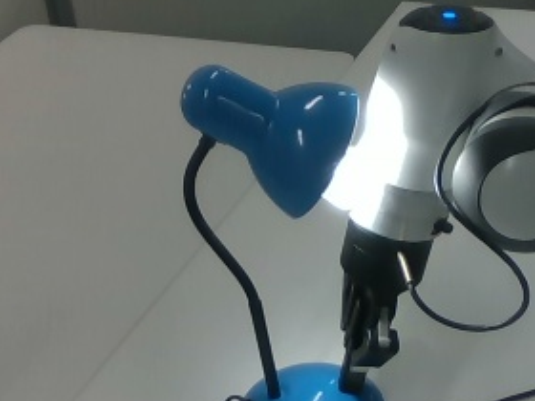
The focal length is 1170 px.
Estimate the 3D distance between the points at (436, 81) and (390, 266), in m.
0.167
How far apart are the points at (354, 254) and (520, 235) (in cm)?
18.7
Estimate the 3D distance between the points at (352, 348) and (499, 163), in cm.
28.1
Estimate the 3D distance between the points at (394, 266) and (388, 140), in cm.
11.3
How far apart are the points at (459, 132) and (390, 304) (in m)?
0.165
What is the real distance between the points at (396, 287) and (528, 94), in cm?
20.0
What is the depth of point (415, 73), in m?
0.870
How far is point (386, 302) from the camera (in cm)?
98.4
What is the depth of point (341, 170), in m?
0.953
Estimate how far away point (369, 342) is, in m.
0.981
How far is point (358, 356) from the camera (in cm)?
101.3
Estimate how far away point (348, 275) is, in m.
0.986
